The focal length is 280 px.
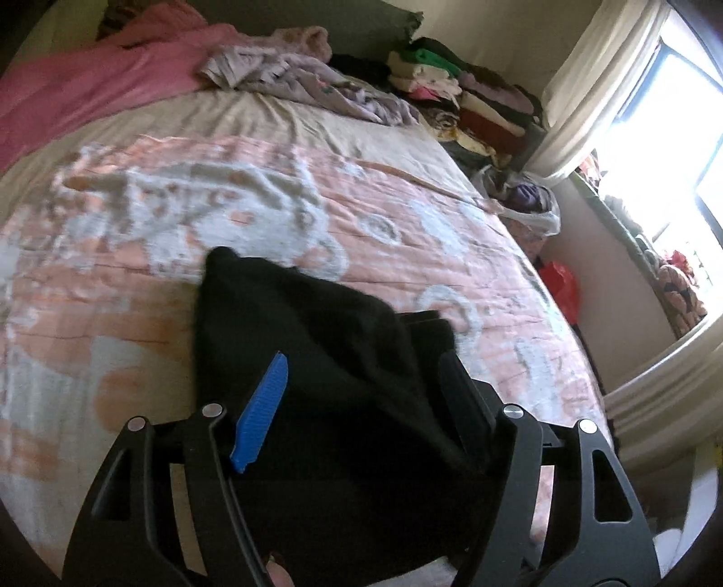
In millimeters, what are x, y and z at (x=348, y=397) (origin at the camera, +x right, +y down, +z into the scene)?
(-8, 69, 166)

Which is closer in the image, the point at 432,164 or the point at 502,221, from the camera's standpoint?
the point at 432,164

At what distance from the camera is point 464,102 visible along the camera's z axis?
48.35 inches

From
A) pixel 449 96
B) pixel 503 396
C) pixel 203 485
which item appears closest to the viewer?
pixel 203 485

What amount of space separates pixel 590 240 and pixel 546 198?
1.223 feet

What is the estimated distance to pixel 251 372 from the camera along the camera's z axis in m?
0.154

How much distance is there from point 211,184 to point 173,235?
106mm

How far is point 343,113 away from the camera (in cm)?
67.1

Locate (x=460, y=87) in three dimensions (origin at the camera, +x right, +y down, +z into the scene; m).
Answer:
(0.568, -1.149, 1.212)

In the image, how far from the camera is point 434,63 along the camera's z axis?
1.136 m

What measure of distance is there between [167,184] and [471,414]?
386mm

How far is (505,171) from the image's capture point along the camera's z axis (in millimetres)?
1368

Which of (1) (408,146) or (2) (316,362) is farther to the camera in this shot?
(1) (408,146)

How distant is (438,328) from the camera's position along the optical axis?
0.247 meters

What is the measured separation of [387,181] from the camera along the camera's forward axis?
0.497m

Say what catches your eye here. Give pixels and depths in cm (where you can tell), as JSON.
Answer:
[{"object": "plastic bag", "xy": [528, 203], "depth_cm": 120.9}, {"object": "small black garment", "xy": [315, 343], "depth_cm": 19.4}, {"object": "pink sheet", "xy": [90, 90]}, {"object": "lilac crumpled garment", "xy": [307, 82], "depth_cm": 63.4}]

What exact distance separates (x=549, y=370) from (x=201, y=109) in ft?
2.759

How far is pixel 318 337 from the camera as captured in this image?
199 mm
